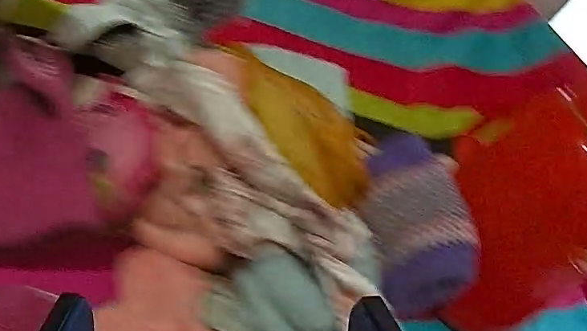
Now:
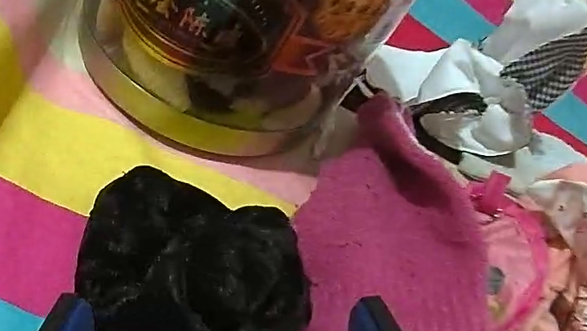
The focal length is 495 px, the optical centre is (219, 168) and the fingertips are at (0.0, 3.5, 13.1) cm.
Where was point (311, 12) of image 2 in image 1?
out of view
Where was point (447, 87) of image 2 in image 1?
[103, 24]
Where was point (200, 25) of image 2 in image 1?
out of view
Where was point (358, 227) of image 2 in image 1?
out of view
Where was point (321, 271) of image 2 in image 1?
out of view
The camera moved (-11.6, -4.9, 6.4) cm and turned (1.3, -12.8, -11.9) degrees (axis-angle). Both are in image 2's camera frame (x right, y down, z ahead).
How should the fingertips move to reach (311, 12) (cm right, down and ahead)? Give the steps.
Same point in image 1: out of view, so can't triangulate
Depth by eye ≈ 16.0 cm
Right of the camera ≈ 3.1 cm
Down from the camera ≈ -5.3 cm
From the fingertips = (right, down, depth) − fingertips = (3.1, -5.3, 16.0) − (0.0, 3.5, 13.1) = (3.1, -8.8, 2.9) cm
If I closed now, would that point be between the fingertips? no
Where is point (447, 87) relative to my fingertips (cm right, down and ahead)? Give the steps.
Same point in image 1: (103, 24)
Lens distortion: too large to triangulate
Depth by eye ≈ 25.6 cm
Right of the camera ≈ 12.8 cm
Down from the camera ≈ -4.5 cm
From the fingertips = (right, down, depth) − fingertips = (12.8, -4.5, 25.6) − (0.0, 3.5, 13.1) = (12.8, -8.0, 12.5) cm
If I closed now, would that point be between the fingertips? no
